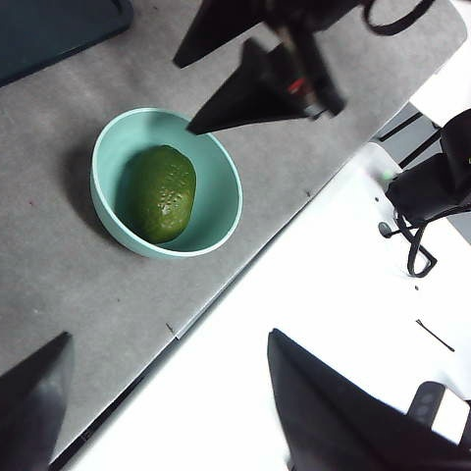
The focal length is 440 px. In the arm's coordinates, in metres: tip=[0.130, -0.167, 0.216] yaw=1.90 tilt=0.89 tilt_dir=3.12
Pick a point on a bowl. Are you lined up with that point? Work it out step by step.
Bowl: pixel (139, 130)
Where the gripper would land if it went straight down: (55, 410)
Error right in the image ≈ 0.037 m
Error up in the image ≈ 0.203 m
Image right, in the arm's axes = (cos(yaw), sin(yaw)) = (cos(1.90), sin(1.90)) = (-0.323, 0.946)
Image up, in the arm's axes = (-sin(yaw), cos(yaw)) = (-0.946, -0.323)
Move = error right × image right + error up × image up = 0.037 × (-0.323, 0.946) + 0.203 × (-0.946, -0.323) = (-0.204, -0.031) m
Goal = tip + move = (0.130, -0.167) + (-0.204, -0.031) = (-0.074, -0.198) m
Distance to move = √((-0.204)² + (-0.031)²) = 0.206 m
Lined up (within 0.02 m)? 0.206 ≥ 0.02, so no
